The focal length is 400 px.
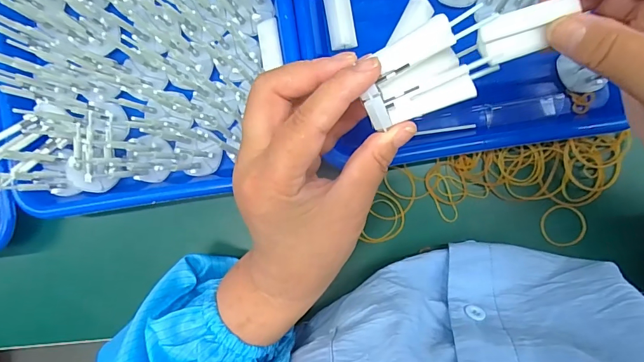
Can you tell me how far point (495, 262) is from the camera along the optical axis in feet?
0.93

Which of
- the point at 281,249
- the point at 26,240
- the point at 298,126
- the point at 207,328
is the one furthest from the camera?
the point at 26,240

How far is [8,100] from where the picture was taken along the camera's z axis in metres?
0.34

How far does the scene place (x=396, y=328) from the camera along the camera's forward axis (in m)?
0.22

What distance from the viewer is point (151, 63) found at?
13.36 inches

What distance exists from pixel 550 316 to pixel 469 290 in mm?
51

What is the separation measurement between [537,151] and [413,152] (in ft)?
0.32

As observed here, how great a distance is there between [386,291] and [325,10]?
225 millimetres

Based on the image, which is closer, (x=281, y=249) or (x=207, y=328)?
(x=281, y=249)

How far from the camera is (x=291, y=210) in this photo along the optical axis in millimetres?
194

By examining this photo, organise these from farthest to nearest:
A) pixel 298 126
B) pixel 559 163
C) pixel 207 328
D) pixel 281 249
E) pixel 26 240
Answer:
pixel 26 240, pixel 559 163, pixel 207 328, pixel 281 249, pixel 298 126

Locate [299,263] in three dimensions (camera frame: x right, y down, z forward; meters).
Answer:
(-0.012, 0.044, 0.214)

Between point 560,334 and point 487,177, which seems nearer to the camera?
point 560,334

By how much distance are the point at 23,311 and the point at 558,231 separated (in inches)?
18.16

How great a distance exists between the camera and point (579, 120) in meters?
0.30

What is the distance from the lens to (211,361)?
243 mm

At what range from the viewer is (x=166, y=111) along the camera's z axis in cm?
33.2

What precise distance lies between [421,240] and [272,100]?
0.597ft

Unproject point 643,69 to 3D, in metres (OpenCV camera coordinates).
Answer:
(0.137, -0.047, 0.162)

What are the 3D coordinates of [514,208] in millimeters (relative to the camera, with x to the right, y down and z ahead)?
(154, 22, 308)

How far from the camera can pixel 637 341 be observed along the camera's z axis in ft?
0.62

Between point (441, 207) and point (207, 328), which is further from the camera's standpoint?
point (441, 207)

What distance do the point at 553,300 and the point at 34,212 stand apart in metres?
0.39
